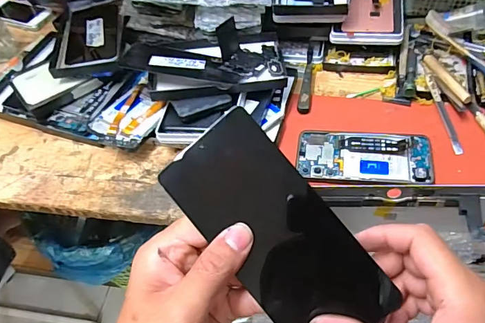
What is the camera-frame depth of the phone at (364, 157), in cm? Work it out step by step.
Edges: (296, 156), (433, 162)
Actual span across the line of sight ≈ 16.7 cm
Span in pixels = √((433 - 296)² + (162 - 156)²) = 137 px
Focal length ≈ 390 px
Distance from the camera = focal length · actual span / span in pixels = 390 · 16.7 / 137 = 47.5 cm
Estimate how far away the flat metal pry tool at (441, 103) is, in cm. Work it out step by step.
Edges: (423, 63), (461, 155)
Actual span across the line of sight ≈ 13.1 cm
Span in pixels = √((461 - 423)² + (155 - 63)²) = 100 px
Distance from the camera = focal length · actual span / span in pixels = 390 · 13.1 / 100 = 51.1 cm
